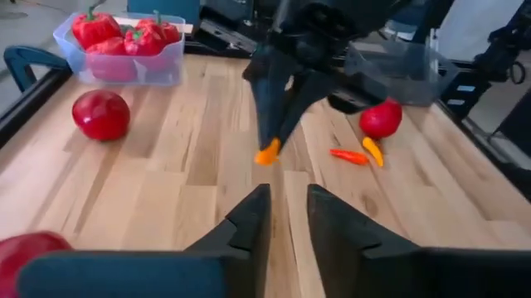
Q: vertically in the picture, does the red tomato at [100, 110] go down or up to reach the small red pepper at [357, 157]?
A: down
Q: Determine whether the gripper lies to the right or left of the small red pepper at [357, 157] in image coordinates.
A: left
Q: Which way across the photo must the red tomato at [100, 110] be dragged so that it reaches the small red pepper at [357, 157]? Answer right or left.
A: right
